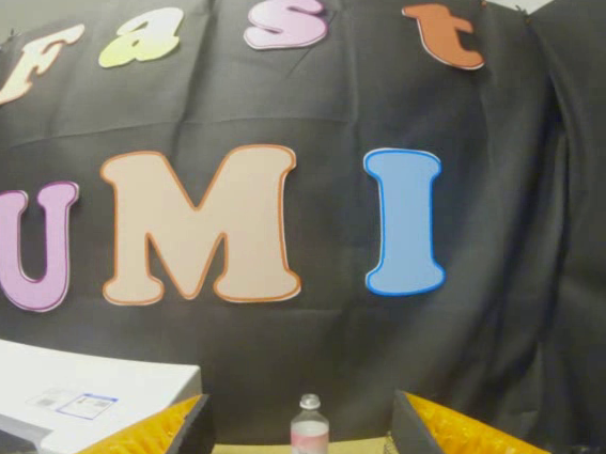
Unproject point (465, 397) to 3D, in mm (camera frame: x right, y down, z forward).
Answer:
(370, 425, 615)

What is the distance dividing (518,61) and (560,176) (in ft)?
1.334

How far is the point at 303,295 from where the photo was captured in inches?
23.36

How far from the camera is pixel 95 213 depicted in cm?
58.2

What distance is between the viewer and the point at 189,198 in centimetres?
59.9

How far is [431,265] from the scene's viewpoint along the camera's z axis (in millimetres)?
629

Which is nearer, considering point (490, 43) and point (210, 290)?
point (210, 290)

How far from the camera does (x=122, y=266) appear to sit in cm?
56.8

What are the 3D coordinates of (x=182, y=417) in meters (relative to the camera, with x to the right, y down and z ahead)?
(-0.051, 0.088, 0.115)

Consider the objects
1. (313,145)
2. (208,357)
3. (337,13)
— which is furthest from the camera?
(337,13)

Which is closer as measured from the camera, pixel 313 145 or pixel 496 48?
pixel 313 145

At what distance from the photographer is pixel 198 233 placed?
23.15 inches

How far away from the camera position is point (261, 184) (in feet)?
2.009

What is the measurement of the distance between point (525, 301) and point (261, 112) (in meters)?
0.748

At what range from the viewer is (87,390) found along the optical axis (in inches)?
11.54

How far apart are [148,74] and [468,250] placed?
828 mm

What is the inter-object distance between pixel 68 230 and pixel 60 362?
0.316 meters

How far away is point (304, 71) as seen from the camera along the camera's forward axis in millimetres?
673

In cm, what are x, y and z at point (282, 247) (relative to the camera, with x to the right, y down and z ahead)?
(-3.6, 4.0, 60.0)

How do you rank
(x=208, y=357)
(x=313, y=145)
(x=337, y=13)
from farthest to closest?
(x=337, y=13), (x=313, y=145), (x=208, y=357)

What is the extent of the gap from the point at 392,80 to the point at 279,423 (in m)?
0.850

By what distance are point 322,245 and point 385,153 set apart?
0.244 meters

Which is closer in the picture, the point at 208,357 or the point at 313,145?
the point at 208,357
